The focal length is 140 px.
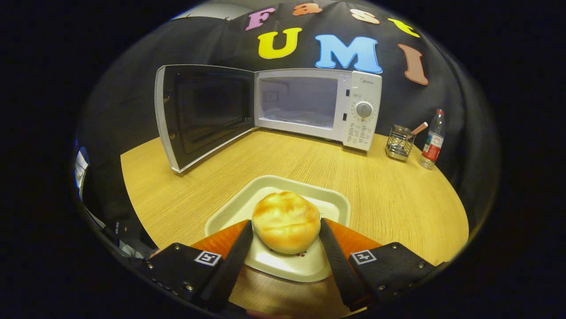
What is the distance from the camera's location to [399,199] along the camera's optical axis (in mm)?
212

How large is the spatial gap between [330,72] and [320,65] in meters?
0.409

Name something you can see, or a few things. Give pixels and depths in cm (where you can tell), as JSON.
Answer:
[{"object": "microwave", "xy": [318, 106], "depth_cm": 42.4}, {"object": "tray", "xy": [309, 266], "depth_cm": 11.9}, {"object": "bun", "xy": [286, 221]}]

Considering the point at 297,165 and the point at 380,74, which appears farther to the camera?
the point at 380,74

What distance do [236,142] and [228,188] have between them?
235mm

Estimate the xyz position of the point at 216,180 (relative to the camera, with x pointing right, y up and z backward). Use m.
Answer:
(-0.139, -0.033, -0.262)

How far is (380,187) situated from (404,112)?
1.882ft

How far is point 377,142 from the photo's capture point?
1.605ft

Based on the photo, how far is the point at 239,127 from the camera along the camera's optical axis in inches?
17.12

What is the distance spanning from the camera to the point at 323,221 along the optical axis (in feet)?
0.470

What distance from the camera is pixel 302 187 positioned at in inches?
8.81

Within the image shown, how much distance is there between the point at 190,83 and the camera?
206mm

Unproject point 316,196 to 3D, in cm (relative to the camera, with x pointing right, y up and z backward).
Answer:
(4.7, -5.6, -21.7)

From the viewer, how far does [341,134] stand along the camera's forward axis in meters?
0.382

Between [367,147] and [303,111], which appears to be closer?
[367,147]

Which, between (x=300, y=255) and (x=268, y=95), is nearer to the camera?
(x=300, y=255)

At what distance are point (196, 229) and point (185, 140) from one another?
8.49 inches

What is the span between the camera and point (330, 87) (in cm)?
35.4
